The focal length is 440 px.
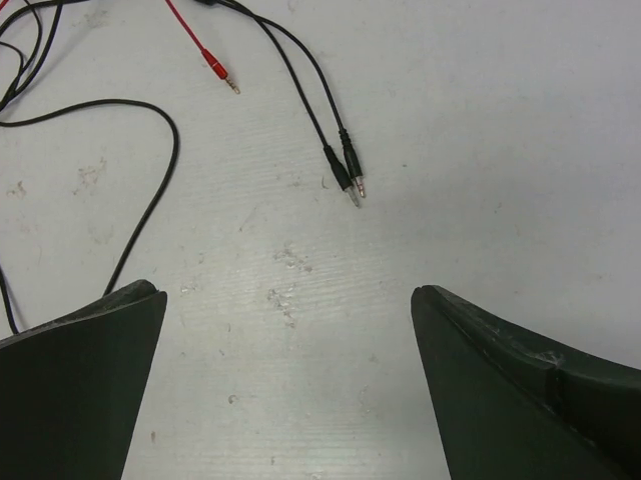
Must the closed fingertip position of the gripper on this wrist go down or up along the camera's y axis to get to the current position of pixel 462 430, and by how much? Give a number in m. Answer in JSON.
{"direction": "down", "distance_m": 0.029}

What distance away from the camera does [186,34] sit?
13.38 inches

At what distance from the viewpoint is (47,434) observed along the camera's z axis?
0.078 m

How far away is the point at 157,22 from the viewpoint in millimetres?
347

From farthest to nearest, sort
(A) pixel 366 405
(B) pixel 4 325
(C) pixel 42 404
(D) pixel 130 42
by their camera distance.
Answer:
(D) pixel 130 42
(B) pixel 4 325
(A) pixel 366 405
(C) pixel 42 404

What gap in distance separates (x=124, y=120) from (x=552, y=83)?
1.010ft

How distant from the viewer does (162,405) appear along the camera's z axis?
290mm

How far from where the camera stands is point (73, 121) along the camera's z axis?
1.132 ft

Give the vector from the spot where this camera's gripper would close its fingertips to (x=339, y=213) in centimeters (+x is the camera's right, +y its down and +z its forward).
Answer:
(2.4, -3.6, 14.4)

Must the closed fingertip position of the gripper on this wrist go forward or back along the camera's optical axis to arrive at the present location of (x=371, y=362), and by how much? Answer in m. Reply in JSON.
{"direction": "forward", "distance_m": 0.123}

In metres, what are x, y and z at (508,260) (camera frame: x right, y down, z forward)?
(0.113, 0.012, 0.269)

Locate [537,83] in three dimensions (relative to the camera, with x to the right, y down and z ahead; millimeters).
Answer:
(138, -100, 284)

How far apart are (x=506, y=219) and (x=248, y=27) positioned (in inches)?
9.21

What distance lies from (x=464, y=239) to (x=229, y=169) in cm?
16.7

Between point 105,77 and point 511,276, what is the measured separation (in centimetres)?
34.1

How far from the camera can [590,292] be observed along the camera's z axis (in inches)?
10.16

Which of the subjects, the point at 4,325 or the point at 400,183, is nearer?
the point at 400,183

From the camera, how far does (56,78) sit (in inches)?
14.03

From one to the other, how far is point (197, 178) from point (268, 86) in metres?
0.086

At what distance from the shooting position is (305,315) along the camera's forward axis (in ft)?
0.933

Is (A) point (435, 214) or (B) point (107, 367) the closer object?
(B) point (107, 367)

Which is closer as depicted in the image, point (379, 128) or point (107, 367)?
point (107, 367)

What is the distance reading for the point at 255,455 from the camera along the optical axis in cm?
27.4

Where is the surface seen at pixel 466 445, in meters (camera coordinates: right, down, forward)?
(0.035, 0.050, 0.107)

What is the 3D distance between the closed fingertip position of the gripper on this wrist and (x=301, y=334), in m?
0.141

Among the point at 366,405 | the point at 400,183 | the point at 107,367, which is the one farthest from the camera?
the point at 400,183
